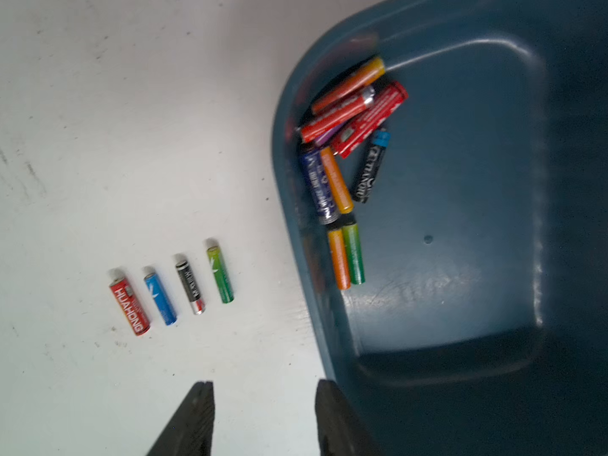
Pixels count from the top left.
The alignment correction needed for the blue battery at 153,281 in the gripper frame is 9.2 centimetres left and 4.8 centimetres down.
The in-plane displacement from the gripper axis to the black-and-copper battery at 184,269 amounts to 6.5 centimetres left and 3.5 centimetres down.
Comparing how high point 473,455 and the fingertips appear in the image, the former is lower.
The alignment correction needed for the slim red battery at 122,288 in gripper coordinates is 11.8 centimetres left and 5.4 centimetres down.
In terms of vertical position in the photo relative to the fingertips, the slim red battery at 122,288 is further up.
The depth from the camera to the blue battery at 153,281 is 23.0 centimetres.
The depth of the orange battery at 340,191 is 18.5 centimetres.
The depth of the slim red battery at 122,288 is 23.2 centimetres.
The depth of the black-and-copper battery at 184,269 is 22.2 centimetres.
